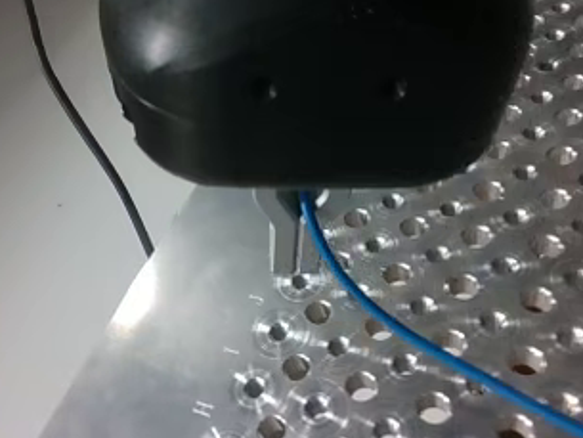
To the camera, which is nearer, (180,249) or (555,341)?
(555,341)

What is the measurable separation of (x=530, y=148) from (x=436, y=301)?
72 mm

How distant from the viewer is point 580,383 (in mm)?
157

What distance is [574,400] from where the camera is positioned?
0.154 metres

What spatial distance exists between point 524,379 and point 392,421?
37mm

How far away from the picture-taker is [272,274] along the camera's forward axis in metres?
0.201

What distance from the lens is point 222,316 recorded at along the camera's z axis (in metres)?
0.194

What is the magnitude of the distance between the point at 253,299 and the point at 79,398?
6.5 cm

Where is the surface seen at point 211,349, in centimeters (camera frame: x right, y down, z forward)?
(-2.6, 4.2, 18.7)

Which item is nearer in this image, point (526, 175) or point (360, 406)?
point (360, 406)

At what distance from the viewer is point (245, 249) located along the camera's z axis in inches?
8.33

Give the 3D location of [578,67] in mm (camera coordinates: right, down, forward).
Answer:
(110, -58, 234)

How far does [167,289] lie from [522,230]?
12.1 cm

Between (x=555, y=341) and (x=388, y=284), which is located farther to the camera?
(x=388, y=284)

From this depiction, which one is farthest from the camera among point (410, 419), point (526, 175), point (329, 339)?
point (526, 175)

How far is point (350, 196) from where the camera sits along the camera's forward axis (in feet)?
0.712

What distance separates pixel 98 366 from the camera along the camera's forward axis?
192 mm

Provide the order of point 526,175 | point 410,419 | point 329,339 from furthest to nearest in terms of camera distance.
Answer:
point 526,175
point 329,339
point 410,419

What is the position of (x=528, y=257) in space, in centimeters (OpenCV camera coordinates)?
(7.2, 1.2, 18.4)

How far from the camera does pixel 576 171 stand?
7.93 inches

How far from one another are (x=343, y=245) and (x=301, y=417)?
0.062 meters

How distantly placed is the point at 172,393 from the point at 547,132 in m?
0.158

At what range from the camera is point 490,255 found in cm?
18.7
